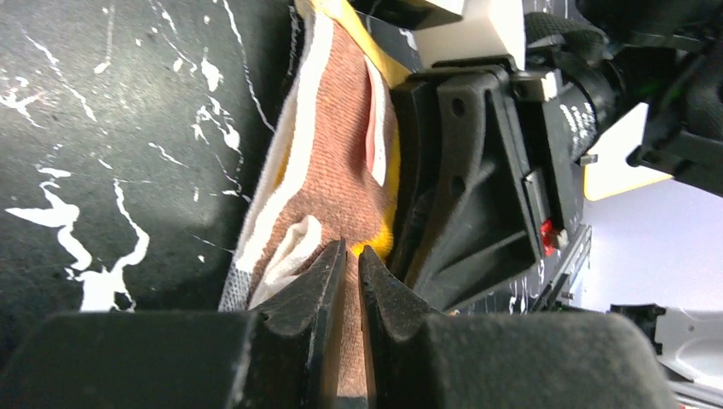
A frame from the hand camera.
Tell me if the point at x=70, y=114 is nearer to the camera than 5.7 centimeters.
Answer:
no
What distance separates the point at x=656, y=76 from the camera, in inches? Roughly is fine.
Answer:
Roughly 8 inches.
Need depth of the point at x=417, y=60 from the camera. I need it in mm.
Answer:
About 216 millimeters.
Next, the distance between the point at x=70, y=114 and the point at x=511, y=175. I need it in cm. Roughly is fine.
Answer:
Best guess: 15 centimeters.
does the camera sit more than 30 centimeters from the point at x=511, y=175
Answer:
no
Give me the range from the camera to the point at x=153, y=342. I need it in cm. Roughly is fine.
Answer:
It's 3 centimeters away.
